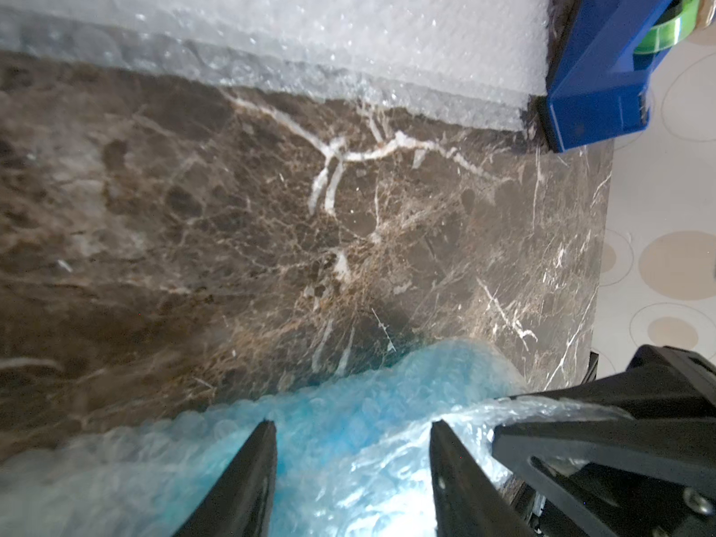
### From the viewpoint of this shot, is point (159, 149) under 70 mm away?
nope

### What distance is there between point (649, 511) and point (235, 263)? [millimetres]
They're about 182 mm apart.

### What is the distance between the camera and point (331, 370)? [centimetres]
It's 14.6 cm away.

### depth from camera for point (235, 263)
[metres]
Its depth is about 0.108 m.

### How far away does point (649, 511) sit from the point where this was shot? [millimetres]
Its depth is about 119 mm.

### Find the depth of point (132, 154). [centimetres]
Approximately 8.5 cm.

